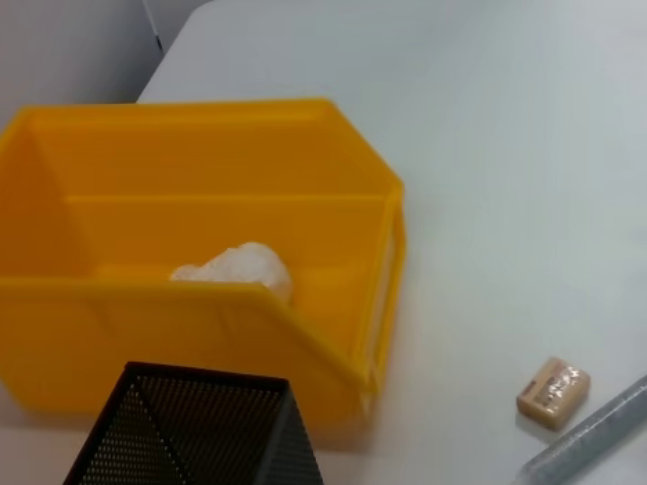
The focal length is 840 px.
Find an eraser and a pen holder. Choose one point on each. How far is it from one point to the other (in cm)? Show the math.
Eraser: at (557, 388), depth ≈ 41.2 cm
Pen holder: at (194, 473), depth ≈ 38.5 cm
Difference across the image ≈ 17.5 cm
Depth difference = 41.2 − 38.5 = 2.7 cm
Distance = √(difference across the image² + depth difference²) = √(17.5² + 2.7²) = 17.7 cm
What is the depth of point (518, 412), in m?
0.421
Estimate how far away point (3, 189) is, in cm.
45.1
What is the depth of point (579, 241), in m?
0.499
